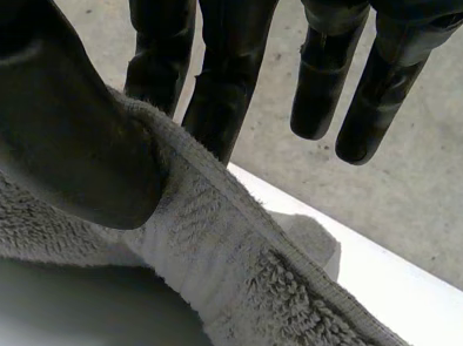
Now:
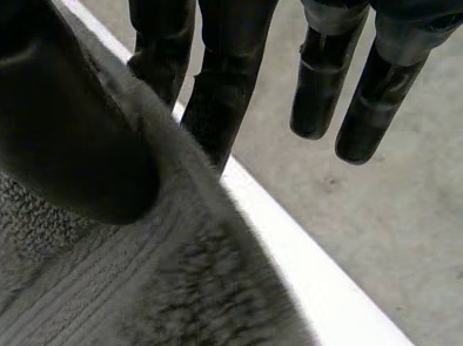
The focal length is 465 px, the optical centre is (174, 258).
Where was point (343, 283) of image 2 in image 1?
[369, 247]
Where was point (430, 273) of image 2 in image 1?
[455, 211]
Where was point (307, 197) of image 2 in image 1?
[304, 171]
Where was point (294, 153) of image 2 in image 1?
[280, 132]
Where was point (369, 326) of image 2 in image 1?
[412, 282]
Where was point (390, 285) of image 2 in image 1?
[417, 236]
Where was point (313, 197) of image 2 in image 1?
[310, 170]
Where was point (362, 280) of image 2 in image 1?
[386, 240]
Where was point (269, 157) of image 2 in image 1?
[253, 142]
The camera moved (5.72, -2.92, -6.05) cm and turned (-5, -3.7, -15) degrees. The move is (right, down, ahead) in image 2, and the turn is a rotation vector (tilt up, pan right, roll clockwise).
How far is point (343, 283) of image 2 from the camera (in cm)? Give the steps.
Same point in image 1: (369, 247)
Lens distortion: small
With the camera's turn undone = (369, 247) rotated by (5, 3.7, 15) degrees = (407, 262)
Shift in x = 407 - 343 = 64 px
Pixels from centre = 407 - 174 = 233 px
Depth = (focal length × move right - pixels from centre × move ahead) / shift = (465 × 5.72 - 233 × (-6.05)) / 64 = (2659.8 - (-1409.65)) / 64 = 4069.45 / 64 = 63.6 cm
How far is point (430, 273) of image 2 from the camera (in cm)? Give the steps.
Same point in image 1: (455, 211)
Lens distortion: small
With the camera's turn undone = (455, 211) rotated by (5, 3.7, 15) degrees = (507, 250)
Shift in x = 507 - 430 = 77 px
Pixels from centre = 507 - 174 = 333 px
Depth = (focal length × move right - pixels from centre × move ahead) / shift = (465 × 5.72 - 333 × (-6.05)) / 77 = (2659.8 - (-2014.65)) / 77 = 4674.45 / 77 = 60.7 cm
